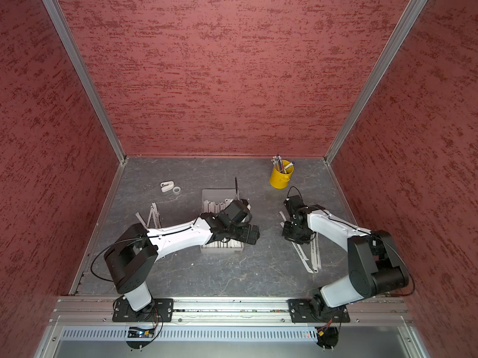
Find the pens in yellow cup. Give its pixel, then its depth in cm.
(276, 159), 97.8 cm
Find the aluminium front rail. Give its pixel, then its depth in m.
(386, 310), 0.775 m
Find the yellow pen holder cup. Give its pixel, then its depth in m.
(279, 180), 1.051 m
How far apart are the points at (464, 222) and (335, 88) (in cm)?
64.6
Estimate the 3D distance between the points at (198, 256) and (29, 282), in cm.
54.2
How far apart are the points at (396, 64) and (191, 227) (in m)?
0.962
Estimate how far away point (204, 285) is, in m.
0.813
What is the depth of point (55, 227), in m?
0.758
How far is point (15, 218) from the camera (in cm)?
60.5
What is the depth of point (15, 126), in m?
0.600
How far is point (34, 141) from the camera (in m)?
0.665
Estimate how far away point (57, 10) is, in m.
0.720
